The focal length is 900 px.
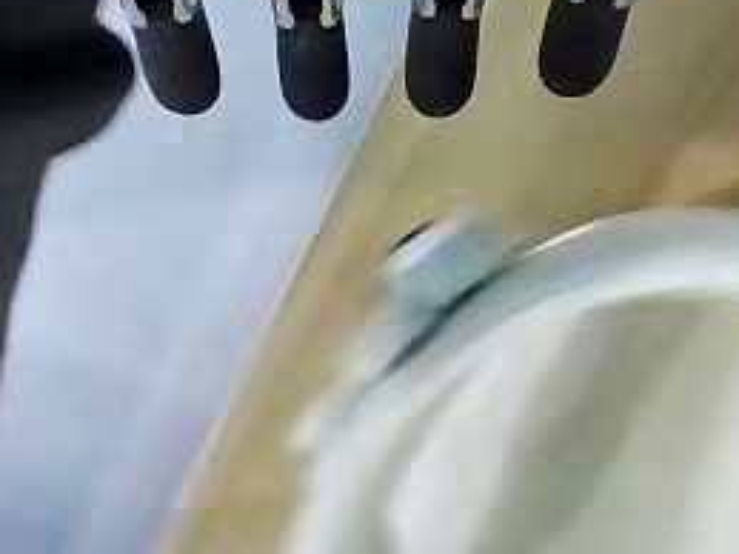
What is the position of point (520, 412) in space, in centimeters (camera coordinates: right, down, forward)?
(2.5, 2.3, 15.1)

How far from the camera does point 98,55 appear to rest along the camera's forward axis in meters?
0.06

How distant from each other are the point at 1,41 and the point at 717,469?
14.7cm

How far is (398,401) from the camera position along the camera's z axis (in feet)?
0.43

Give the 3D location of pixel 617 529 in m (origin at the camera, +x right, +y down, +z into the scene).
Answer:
(0.046, 0.047, 0.169)

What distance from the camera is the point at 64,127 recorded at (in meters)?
0.06

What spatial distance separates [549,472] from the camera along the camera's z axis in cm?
16.4

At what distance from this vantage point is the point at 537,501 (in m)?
0.17

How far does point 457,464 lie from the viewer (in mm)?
149

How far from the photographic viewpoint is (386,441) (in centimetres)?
13.4

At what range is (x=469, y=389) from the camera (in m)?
0.14

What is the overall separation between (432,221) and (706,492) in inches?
4.74

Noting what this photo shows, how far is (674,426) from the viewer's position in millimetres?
167

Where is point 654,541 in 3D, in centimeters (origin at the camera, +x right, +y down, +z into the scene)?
(5.2, 4.8, 16.7)
